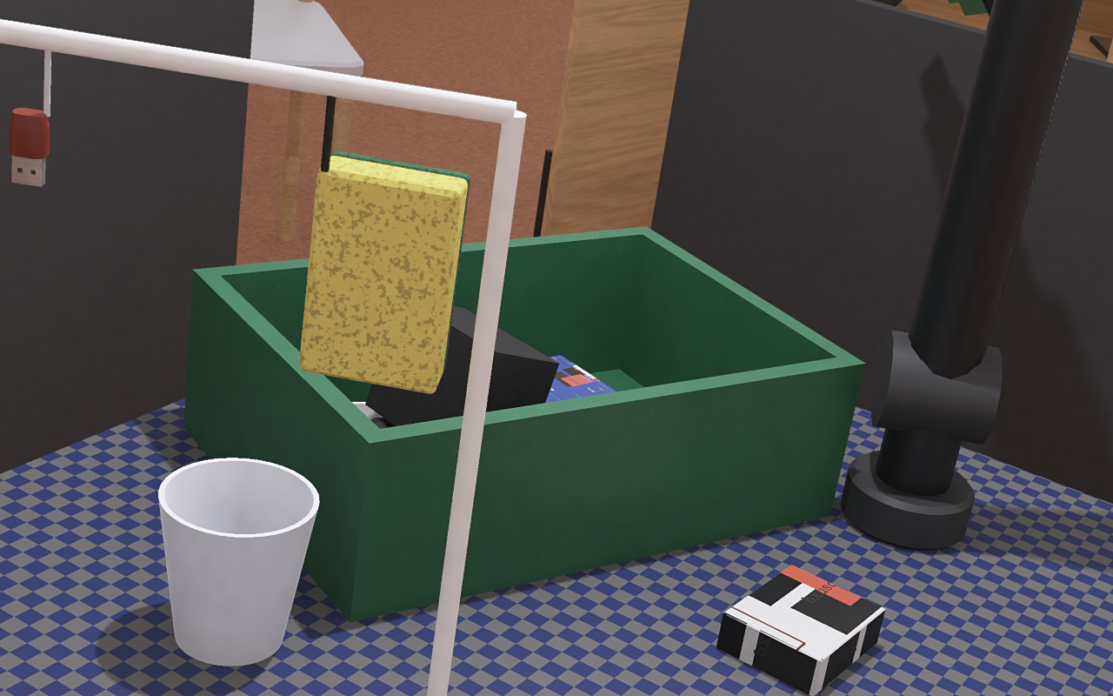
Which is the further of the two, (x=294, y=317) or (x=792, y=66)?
(x=792, y=66)

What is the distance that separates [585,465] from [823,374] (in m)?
0.191

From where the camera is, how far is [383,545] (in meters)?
1.022

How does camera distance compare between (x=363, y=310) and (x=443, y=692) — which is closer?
(x=363, y=310)

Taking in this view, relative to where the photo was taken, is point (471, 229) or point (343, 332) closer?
point (343, 332)

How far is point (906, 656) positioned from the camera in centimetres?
108.4

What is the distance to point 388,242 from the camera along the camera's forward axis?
0.682 meters

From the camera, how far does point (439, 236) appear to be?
0.679m

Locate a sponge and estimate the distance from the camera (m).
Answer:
[383, 271], 0.687 m

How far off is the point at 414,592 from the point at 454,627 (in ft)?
1.001

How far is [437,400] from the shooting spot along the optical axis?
112.6 cm

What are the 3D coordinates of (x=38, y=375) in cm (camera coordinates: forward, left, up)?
(159.1, 47.2, -2.5)

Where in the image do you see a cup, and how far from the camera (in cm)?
(229,571), 94.0 cm

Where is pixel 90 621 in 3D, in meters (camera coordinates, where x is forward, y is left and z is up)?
(0.997, 0.266, -0.156)

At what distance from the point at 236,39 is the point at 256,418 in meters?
0.656

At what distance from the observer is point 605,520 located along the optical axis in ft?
3.660

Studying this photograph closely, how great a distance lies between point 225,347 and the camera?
114.4cm

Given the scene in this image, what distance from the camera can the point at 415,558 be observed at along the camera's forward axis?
1040 mm

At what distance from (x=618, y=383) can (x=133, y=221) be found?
1.727ft
